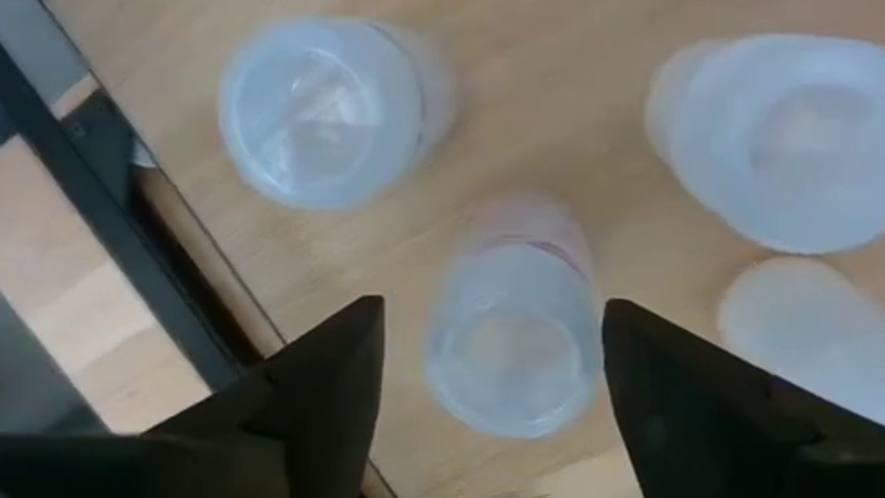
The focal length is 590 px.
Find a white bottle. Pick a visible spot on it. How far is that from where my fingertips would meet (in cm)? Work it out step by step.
Where the fingertips would meet: pixel (497, 329), depth ≈ 11.0 cm
White bottle: pixel (797, 120), depth ≈ 8.7 cm
Ahead = object depth - fingertip depth = 8.7 - 11.0 = -2.3 cm
Right of the fingertips ≈ 4.3 cm
Down from the fingertips ≈ -3.5 cm
Straight-line distance = sqrt(ahead^2 + right^2 + down^2) = sqrt((-2.3)^2 + 4.3^2 + (-3.5)^2) = 6.0 cm
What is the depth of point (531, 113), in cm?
14.8
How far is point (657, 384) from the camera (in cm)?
8.3
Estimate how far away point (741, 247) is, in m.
0.148
